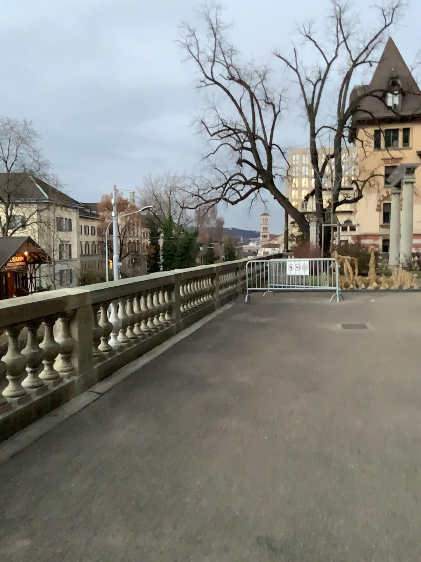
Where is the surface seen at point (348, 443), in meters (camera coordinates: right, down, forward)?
(1.03, 1.25, 3.44)

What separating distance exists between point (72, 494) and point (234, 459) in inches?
43.5

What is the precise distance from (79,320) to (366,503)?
127 inches

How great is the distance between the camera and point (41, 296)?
406 cm

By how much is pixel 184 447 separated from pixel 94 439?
75 centimetres

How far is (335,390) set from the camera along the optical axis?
15.2 ft

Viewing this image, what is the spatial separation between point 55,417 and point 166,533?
201cm

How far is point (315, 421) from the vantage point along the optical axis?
3885 mm

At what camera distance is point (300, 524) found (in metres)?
2.49

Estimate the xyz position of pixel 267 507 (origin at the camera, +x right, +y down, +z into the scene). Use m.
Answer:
(0.33, 1.33, 2.67)

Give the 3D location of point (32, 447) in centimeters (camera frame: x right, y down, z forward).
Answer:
(-134, 131, 353)

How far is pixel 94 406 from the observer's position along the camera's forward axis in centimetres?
443

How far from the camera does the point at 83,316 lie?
4859 millimetres

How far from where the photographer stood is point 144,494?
2.86 meters

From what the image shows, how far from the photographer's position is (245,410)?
4.22 metres

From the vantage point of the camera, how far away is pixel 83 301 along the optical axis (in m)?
4.82
